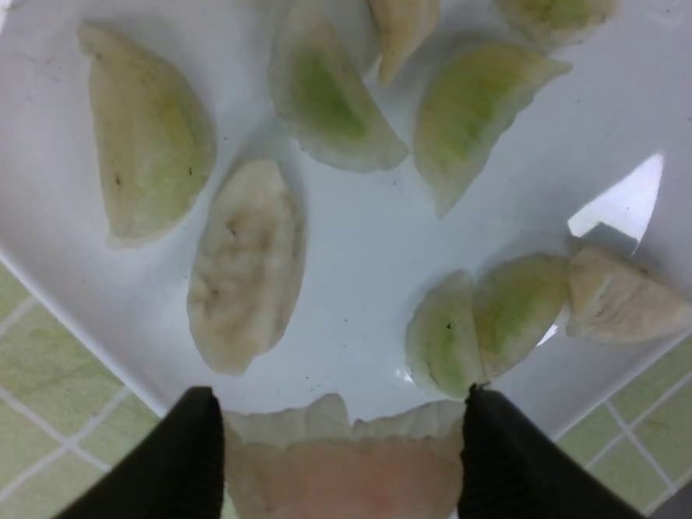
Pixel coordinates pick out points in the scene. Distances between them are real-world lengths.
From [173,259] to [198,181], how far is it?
2.7cm

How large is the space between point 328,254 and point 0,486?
0.125 m

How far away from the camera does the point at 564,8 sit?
0.204 metres

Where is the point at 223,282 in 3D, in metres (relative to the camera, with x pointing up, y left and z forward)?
(-0.006, 0.033, 0.189)

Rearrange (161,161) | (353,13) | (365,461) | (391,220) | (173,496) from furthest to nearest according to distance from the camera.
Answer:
1. (391,220)
2. (353,13)
3. (161,161)
4. (365,461)
5. (173,496)

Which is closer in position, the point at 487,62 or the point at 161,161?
the point at 161,161

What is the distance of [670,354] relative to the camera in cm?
28.2

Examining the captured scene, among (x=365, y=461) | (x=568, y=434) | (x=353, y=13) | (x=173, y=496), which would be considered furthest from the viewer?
(x=568, y=434)

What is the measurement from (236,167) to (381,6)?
6.0 cm

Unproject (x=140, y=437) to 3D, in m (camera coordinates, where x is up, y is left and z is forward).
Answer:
(-0.057, 0.066, 0.223)

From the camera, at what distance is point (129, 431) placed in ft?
0.726

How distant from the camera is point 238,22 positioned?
190mm

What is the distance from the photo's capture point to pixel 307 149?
0.656ft

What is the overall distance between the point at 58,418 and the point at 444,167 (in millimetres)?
139

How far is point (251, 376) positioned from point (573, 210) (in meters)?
0.121

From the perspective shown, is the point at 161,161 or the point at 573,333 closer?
the point at 161,161

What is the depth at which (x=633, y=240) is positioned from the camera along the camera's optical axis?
25.2cm

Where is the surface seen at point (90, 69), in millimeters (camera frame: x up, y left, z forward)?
(48, 65, 178)

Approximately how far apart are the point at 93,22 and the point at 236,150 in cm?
4.9

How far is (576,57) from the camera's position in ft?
0.735

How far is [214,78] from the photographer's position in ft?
0.632

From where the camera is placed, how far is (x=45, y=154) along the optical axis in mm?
183

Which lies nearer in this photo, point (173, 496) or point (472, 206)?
point (173, 496)
